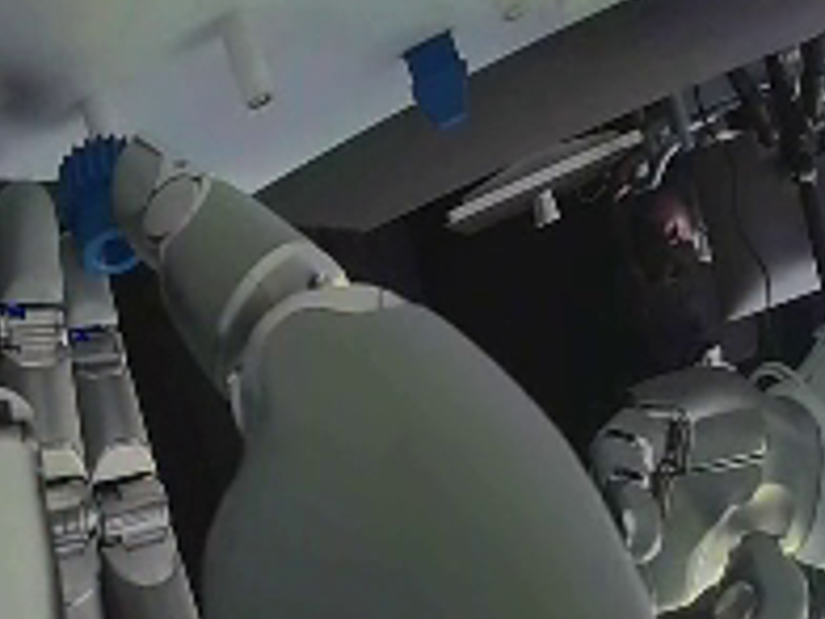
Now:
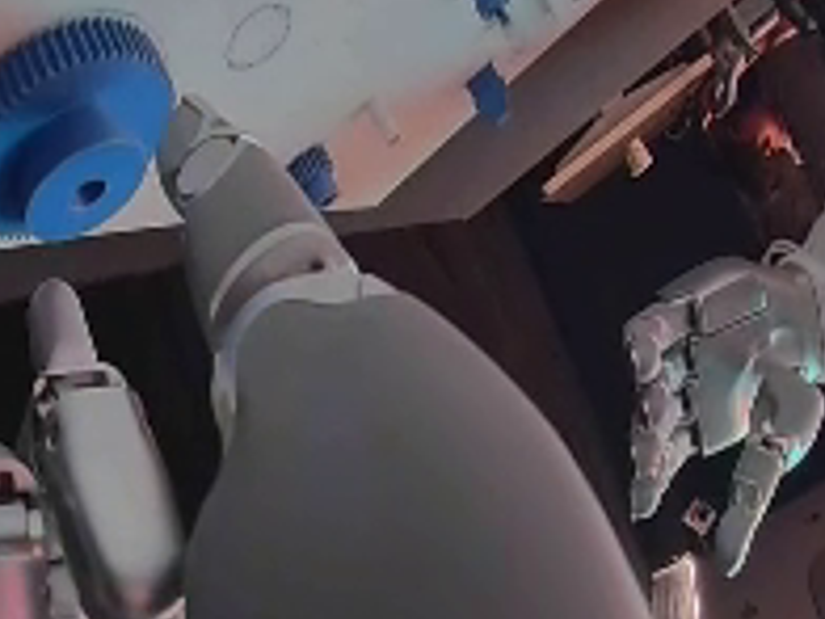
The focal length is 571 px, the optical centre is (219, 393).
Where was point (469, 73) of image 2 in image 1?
[413, 38]
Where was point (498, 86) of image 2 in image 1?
[456, 72]
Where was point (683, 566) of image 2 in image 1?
hidden
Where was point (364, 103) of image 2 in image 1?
[217, 22]
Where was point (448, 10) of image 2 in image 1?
out of view
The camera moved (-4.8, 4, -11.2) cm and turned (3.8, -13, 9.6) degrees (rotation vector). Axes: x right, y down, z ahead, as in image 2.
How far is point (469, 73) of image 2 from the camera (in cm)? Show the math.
In image 1: (413, 38)
Lens distortion: too large to triangulate
Depth by eye ≈ 27.3 cm
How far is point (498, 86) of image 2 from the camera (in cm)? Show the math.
In image 1: (456, 72)
Lens distortion: too large to triangulate
Depth by eye ≈ 27.3 cm
